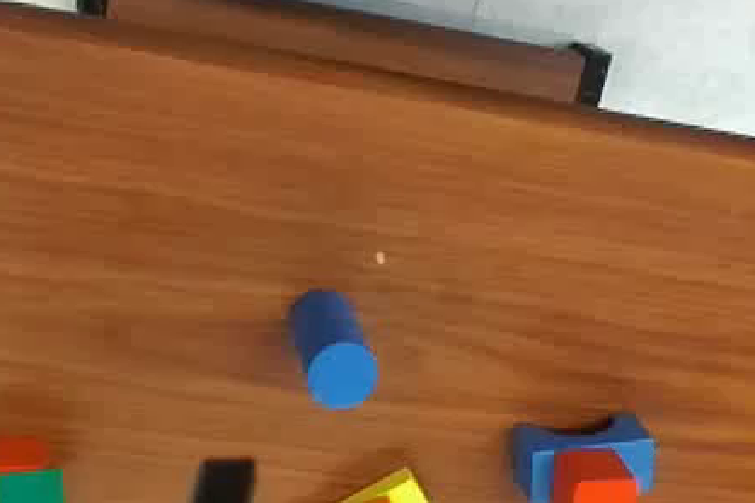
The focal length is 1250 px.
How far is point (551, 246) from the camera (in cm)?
56.9
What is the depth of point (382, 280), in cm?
56.1
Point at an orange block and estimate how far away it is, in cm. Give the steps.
Pixel: (590, 485)
Edge pixels: (553, 493), (636, 493)
Span in pixels = 636 − 553 = 83 px
True span ≈ 3.7 cm
Depth = focal length × true span / span in pixels = 1250 × 3.7 / 83 = 55.7 cm
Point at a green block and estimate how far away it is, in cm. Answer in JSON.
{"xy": [29, 490], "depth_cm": 54.0}
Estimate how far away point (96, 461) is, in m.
0.575
